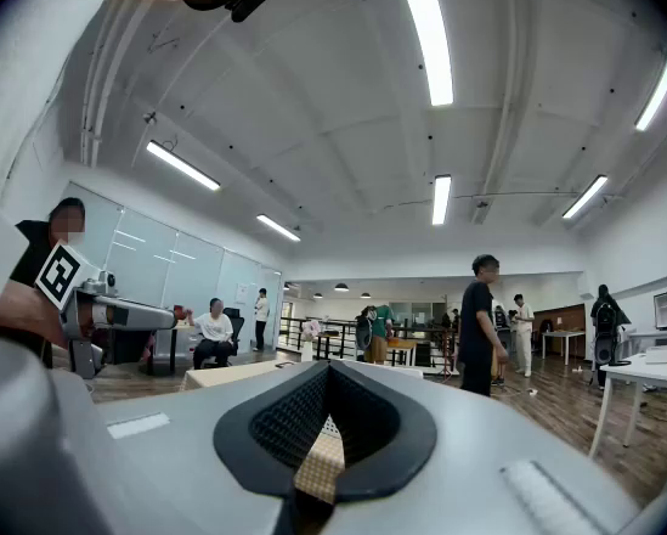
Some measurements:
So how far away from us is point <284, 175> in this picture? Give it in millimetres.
3344

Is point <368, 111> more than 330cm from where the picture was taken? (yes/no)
No.

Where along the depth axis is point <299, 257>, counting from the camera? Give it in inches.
219.1

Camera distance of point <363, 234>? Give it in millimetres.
4777

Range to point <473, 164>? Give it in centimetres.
236.1

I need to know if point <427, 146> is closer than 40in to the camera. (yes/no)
No.

